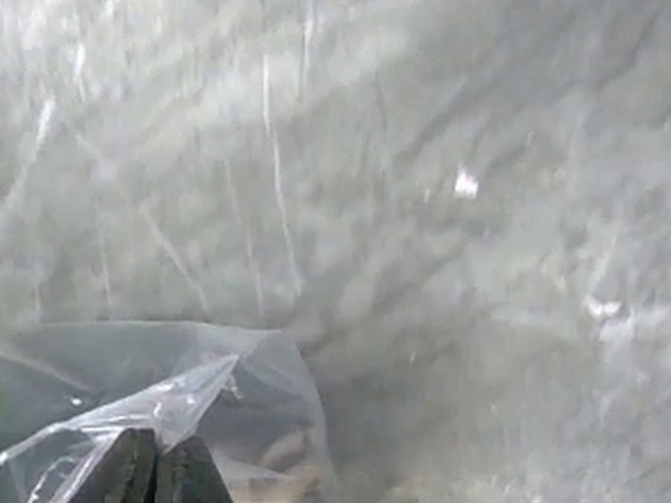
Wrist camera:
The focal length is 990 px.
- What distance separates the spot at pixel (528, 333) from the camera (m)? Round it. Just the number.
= 0.21
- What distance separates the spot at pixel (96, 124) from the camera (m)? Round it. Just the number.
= 0.23
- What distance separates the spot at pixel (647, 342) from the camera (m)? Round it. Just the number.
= 0.20
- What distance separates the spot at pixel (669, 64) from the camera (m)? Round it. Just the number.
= 0.19
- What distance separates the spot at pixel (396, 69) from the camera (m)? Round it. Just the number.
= 0.21
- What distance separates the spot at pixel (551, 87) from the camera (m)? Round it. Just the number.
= 0.20
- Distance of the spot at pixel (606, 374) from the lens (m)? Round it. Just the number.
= 0.20
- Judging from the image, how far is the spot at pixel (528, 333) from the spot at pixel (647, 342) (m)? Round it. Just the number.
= 0.02
